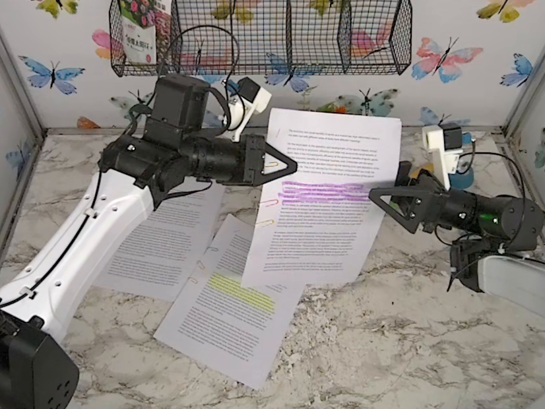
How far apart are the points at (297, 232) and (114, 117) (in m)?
0.675
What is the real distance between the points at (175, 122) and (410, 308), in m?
0.614
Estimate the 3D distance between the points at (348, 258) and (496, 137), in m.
0.673
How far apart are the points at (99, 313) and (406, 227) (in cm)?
58.8
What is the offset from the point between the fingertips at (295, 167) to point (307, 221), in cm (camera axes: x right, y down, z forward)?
2.2, 8.1, 3.1
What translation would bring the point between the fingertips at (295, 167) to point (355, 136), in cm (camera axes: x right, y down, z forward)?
9.2, -4.6, 2.1
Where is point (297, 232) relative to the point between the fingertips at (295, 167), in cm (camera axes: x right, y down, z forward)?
0.6, 9.8, 3.7
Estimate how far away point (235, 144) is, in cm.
66.6
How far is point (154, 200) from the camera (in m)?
0.562
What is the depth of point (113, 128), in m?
1.266
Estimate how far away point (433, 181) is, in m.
0.706
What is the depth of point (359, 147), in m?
0.739
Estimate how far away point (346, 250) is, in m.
0.803
